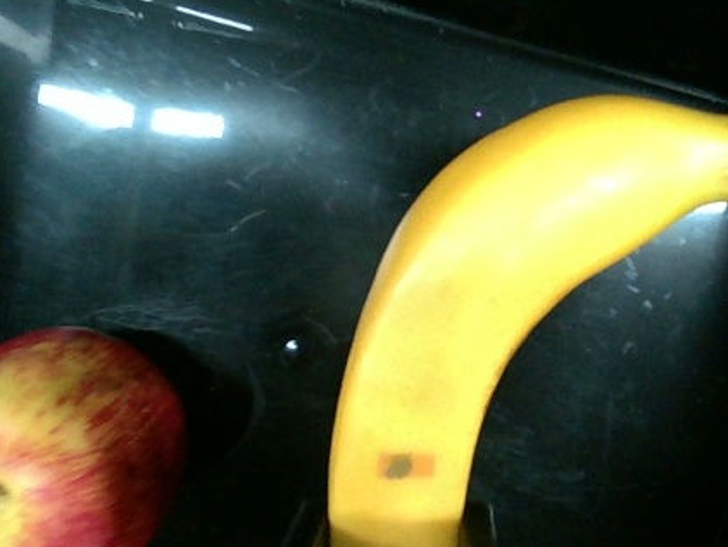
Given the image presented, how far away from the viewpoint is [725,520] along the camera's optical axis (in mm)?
200

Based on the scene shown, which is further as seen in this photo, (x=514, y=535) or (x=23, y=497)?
(x=514, y=535)

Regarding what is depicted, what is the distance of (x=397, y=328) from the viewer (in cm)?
13.3

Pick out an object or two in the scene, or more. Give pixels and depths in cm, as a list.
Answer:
- banana [466, 326]: 13.3 cm

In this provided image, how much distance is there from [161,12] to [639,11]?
0.137m

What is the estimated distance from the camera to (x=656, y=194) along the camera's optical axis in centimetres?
12.9

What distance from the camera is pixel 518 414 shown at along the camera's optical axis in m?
0.206

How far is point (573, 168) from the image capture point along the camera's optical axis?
129 mm

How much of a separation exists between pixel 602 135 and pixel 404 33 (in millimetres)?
91

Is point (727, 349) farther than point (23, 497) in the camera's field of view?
Yes

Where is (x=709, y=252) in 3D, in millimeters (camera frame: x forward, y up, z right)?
(196, 7, 106)

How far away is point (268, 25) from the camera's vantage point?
20.7 cm

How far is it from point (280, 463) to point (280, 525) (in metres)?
0.021

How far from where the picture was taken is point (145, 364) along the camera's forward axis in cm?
19.7

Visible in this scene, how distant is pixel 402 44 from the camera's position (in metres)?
0.202

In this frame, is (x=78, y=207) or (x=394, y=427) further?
(x=78, y=207)

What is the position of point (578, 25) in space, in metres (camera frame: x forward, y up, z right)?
(0.175, 0.066, 0.057)

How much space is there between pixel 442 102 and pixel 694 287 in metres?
0.096
